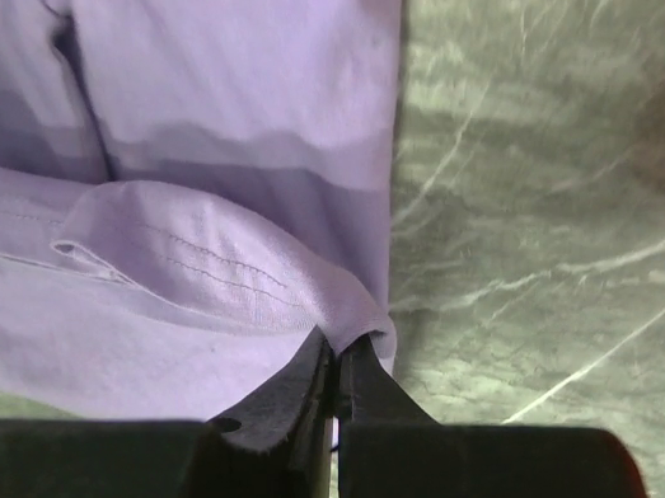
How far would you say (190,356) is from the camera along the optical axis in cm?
21.2

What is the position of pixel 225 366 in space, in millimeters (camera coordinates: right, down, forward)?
(-44, 49, 209)

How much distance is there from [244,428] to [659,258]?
0.15 metres

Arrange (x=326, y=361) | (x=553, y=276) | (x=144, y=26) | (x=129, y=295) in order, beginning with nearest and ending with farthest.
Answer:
(x=326, y=361), (x=144, y=26), (x=553, y=276), (x=129, y=295)

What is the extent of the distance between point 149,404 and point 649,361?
22.3 centimetres

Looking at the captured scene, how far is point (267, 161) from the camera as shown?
17.1cm

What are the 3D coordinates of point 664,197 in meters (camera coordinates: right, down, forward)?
(0.103, -0.016, 0.150)

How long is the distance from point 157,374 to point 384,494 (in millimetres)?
218

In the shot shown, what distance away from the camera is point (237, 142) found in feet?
0.56

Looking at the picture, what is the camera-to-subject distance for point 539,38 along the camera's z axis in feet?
0.45

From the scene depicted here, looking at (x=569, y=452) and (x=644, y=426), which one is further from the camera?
(x=644, y=426)

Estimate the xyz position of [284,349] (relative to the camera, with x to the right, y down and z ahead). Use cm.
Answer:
(-1.8, 3.8, 18.8)

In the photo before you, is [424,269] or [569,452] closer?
[569,452]

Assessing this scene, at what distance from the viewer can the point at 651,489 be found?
0.23m

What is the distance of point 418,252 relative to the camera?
0.19 m

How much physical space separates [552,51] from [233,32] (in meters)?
0.09

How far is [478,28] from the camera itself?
0.14 metres

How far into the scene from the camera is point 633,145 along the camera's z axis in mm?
144

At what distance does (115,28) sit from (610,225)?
169 millimetres

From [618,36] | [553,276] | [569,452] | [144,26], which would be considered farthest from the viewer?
[553,276]

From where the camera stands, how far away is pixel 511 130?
0.15 m

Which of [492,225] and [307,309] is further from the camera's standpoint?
[492,225]

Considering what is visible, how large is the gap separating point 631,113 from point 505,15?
46 millimetres
